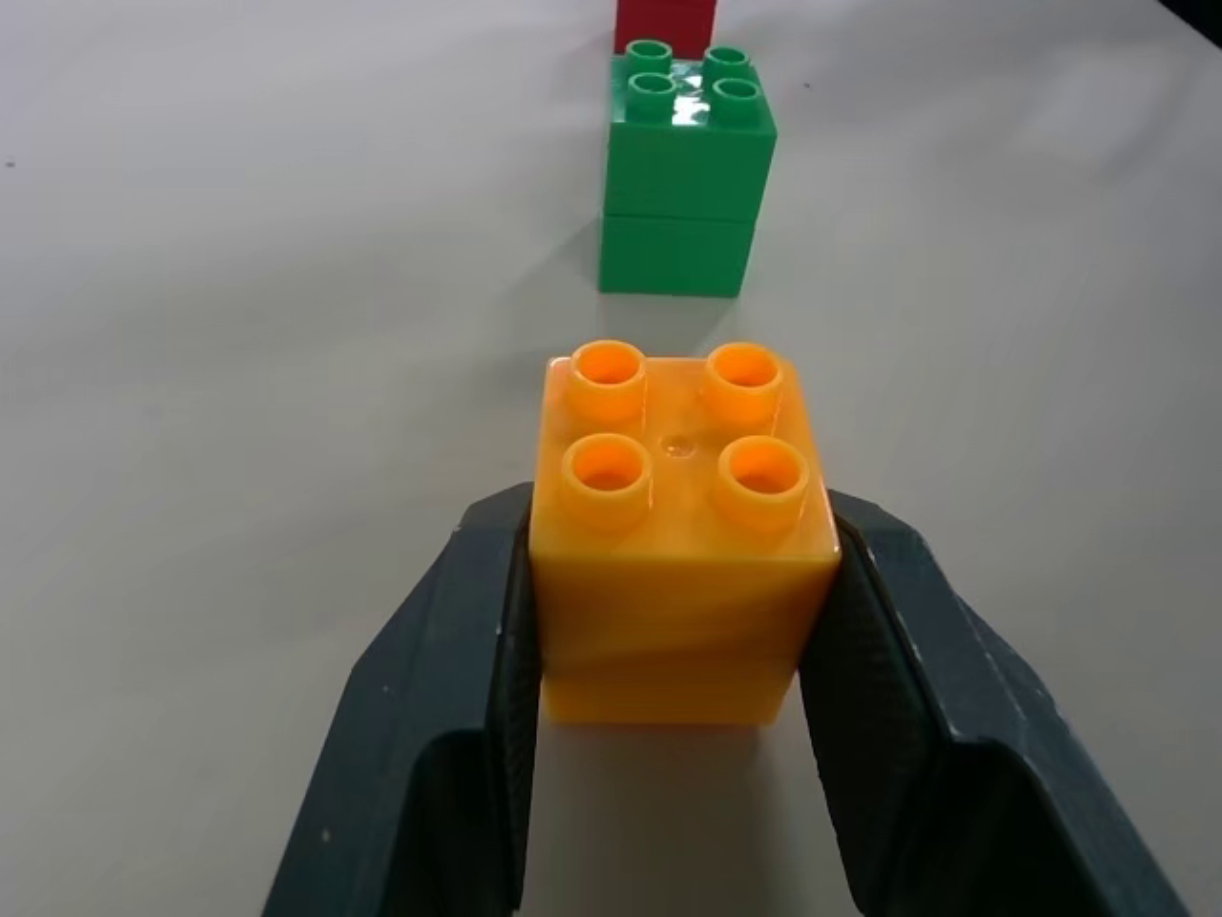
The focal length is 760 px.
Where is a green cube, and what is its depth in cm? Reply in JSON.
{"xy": [688, 170], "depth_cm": 14.6}
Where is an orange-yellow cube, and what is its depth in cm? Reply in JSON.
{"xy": [682, 537], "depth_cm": 7.5}
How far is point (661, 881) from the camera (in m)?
0.079
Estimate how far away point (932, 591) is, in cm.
6.9
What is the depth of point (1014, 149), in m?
0.208
